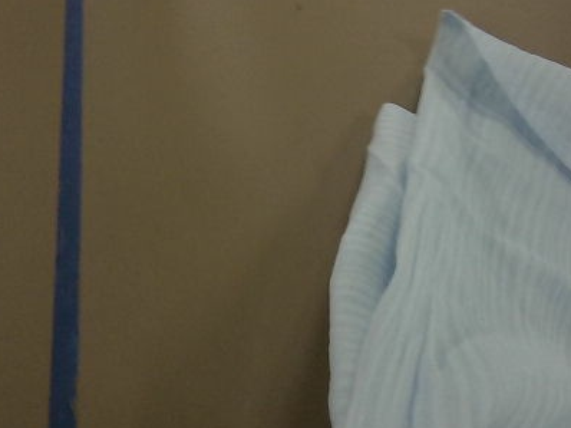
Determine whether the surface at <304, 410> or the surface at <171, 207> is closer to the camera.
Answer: surface at <304, 410>
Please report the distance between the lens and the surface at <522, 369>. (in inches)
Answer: 9.8
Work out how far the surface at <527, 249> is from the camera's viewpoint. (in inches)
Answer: 10.9
